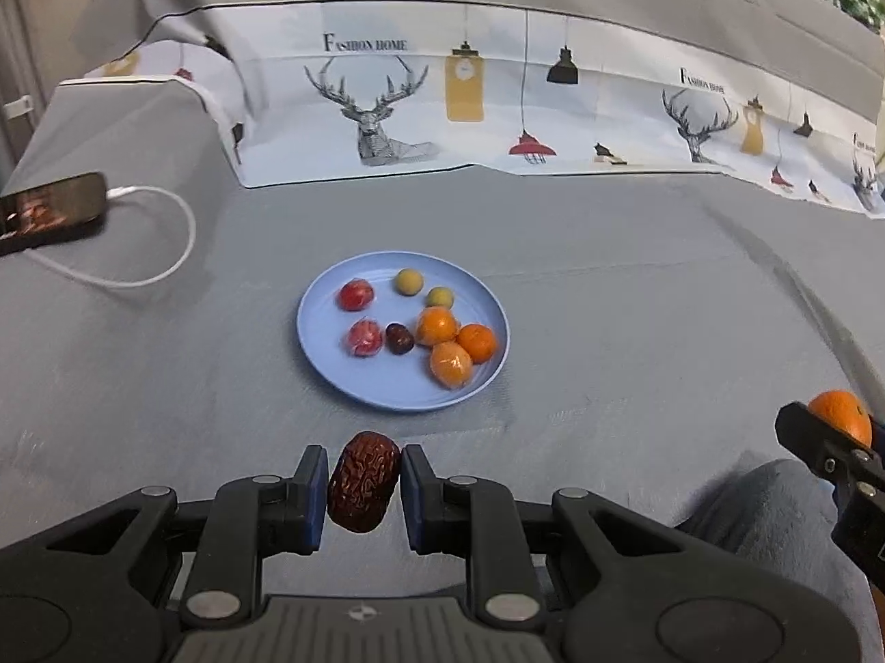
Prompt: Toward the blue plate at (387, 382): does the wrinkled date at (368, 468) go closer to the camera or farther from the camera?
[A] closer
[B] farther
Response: B

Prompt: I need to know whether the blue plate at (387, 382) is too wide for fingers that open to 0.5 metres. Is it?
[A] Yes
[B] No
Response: B

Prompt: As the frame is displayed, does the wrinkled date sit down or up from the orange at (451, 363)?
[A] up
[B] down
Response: B

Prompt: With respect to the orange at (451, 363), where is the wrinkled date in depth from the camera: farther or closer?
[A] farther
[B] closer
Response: B

